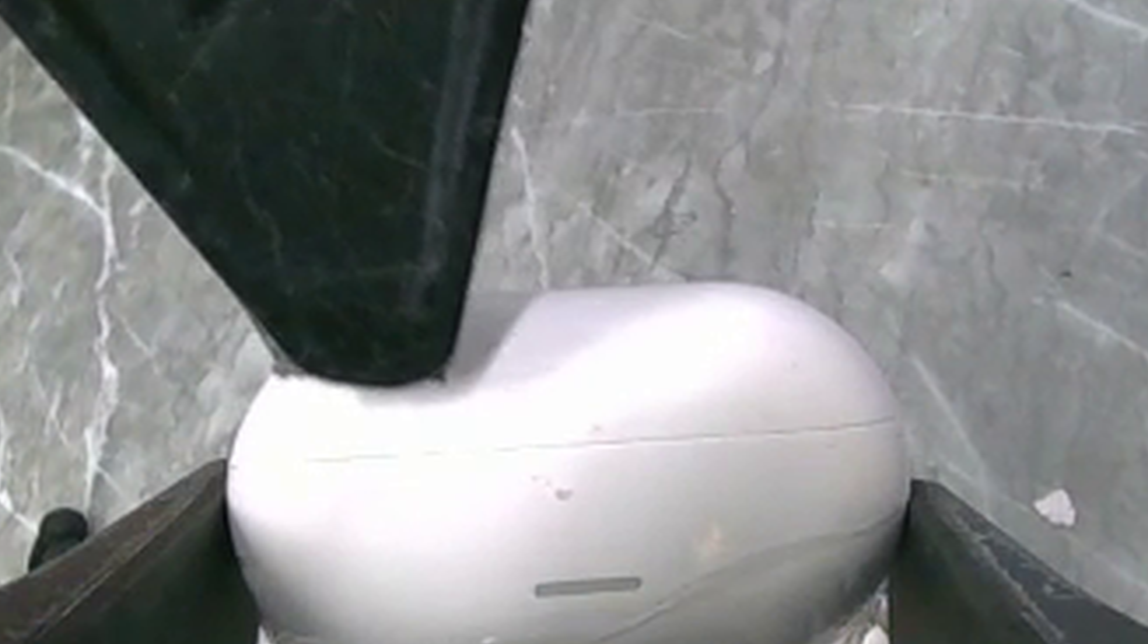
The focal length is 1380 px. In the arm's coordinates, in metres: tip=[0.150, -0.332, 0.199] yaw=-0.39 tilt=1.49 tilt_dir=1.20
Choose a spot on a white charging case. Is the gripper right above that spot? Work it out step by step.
White charging case: pixel (649, 481)
Where the gripper would land: (585, 504)
Offset right in the image ≈ 0.013 m
Offset up in the image ≈ -0.010 m
Image right, in the arm's axes = (cos(yaw), sin(yaw)) = (cos(-0.39), sin(-0.39)) = (0.925, -0.380)
Image up, in the arm's axes = (-sin(yaw), cos(yaw)) = (0.380, 0.925)
Move = offset right × image right + offset up × image up = 0.013 × (0.925, -0.380) + (-0.010) × (0.380, 0.925) = (0.008, -0.014) m
New position = tip + move = (0.150, -0.332) + (0.008, -0.014) = (0.158, -0.346) m
Length of the move = √(0.008² + (-0.014)²) = 0.016 m
Lined up (within 0.02 m)? 0.016 < 0.02, so yes
